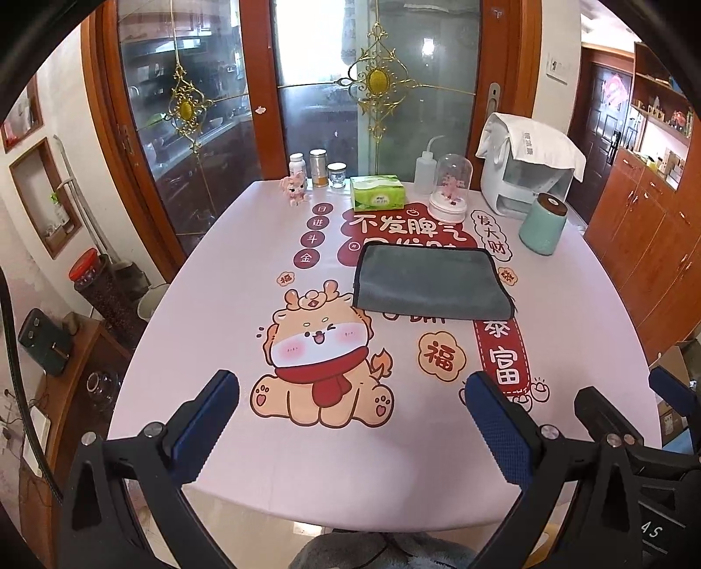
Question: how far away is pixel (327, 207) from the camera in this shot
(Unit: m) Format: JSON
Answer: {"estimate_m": 0.701}

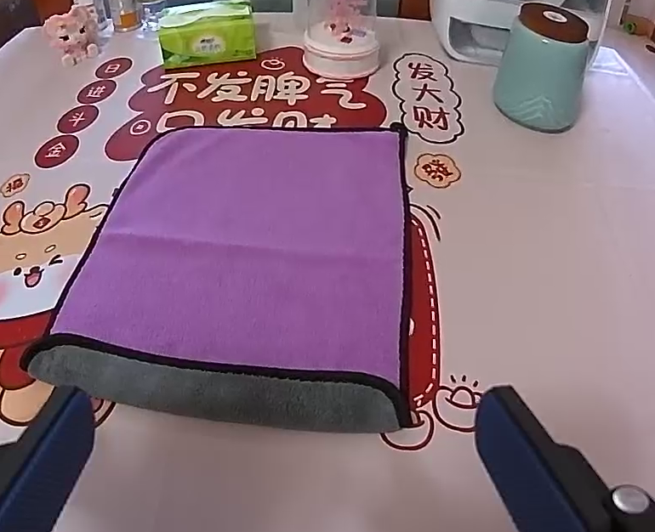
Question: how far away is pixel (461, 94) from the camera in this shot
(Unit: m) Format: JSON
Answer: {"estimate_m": 0.648}

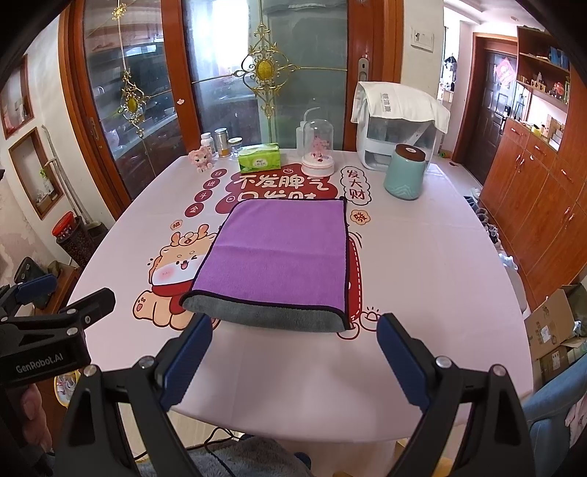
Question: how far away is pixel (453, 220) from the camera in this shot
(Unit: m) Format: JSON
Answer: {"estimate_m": 0.518}

